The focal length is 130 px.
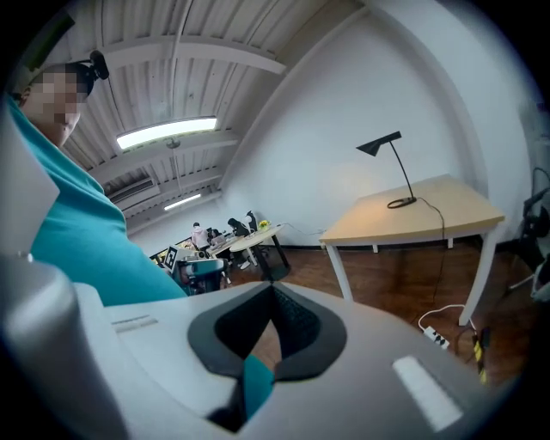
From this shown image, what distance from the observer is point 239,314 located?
0.215ft

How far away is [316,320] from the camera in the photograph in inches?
2.26

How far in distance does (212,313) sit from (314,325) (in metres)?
0.06

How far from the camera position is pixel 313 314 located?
0.201 feet

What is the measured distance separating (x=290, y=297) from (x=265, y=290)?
22 millimetres

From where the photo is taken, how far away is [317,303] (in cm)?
7.2

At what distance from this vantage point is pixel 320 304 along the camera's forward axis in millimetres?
71

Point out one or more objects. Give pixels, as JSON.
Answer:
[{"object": "lamp", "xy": [378, 143]}]

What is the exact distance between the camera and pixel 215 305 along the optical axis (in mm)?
64

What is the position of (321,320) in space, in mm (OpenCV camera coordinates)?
(24, 53, 55)

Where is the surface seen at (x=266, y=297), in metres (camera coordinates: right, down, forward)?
(-0.007, 0.063, 0.093)

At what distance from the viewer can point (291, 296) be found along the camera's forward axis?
0.08m

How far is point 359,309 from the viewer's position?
0.198 ft
